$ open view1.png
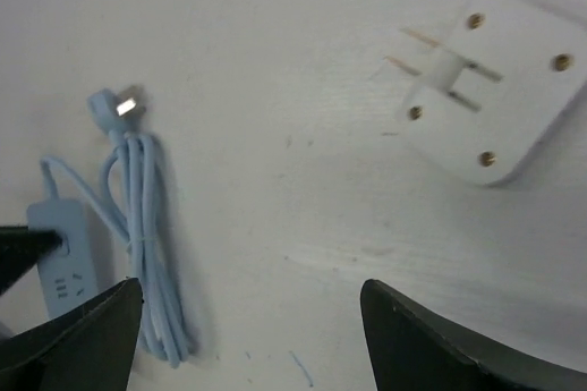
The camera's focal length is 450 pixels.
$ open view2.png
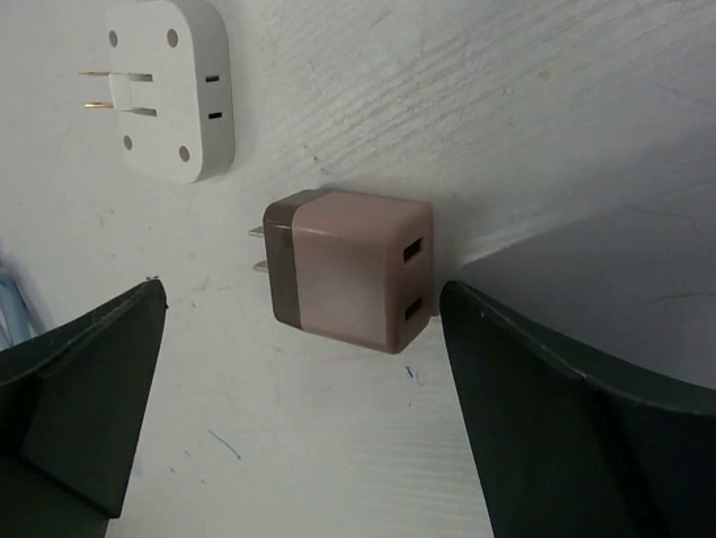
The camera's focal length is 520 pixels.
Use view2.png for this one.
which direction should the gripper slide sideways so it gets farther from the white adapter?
right

